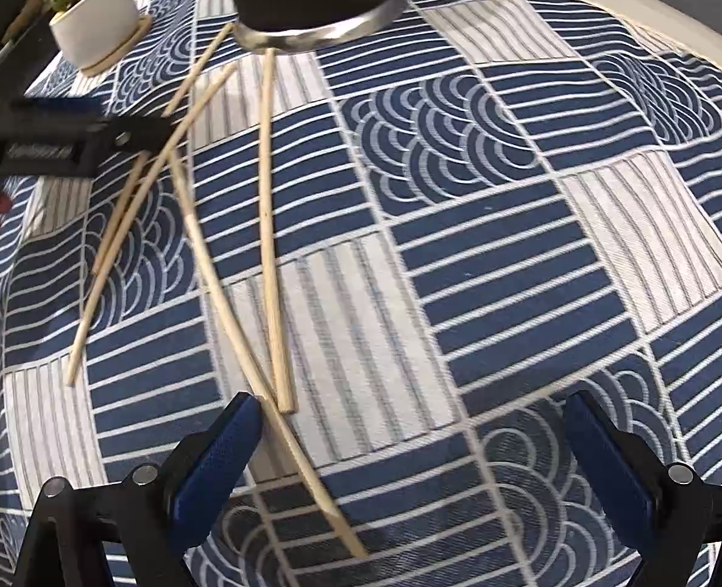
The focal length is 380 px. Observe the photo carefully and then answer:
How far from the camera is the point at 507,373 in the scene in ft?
0.379

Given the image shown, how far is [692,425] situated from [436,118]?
0.171m

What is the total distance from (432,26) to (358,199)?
0.136 m

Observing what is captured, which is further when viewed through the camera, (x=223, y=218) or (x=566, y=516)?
(x=223, y=218)

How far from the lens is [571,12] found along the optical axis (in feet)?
0.590

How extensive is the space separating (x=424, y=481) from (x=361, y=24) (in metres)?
0.233

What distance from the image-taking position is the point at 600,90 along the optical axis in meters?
0.152

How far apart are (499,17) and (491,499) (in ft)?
0.854

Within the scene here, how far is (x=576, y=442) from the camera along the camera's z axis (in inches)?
3.58

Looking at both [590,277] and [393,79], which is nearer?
[590,277]

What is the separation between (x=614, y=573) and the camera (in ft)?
0.270

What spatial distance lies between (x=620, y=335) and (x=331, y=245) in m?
0.113

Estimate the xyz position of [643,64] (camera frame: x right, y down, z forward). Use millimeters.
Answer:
(177, -151, 157)

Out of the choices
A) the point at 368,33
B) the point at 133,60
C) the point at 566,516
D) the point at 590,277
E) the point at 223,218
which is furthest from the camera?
the point at 133,60

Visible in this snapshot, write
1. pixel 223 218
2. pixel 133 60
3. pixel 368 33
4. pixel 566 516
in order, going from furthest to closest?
pixel 133 60
pixel 368 33
pixel 223 218
pixel 566 516

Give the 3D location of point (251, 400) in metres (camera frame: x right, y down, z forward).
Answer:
(-0.035, 0.033, 0.111)

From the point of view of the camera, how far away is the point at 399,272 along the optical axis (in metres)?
0.132

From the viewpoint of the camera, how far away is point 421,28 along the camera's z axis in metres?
0.183

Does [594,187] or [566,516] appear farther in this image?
[594,187]

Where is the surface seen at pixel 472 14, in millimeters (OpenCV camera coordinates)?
(65, -180, 185)

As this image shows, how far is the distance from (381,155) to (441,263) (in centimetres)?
5.5

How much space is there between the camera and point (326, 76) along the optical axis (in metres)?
0.175

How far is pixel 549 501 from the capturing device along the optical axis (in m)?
0.098
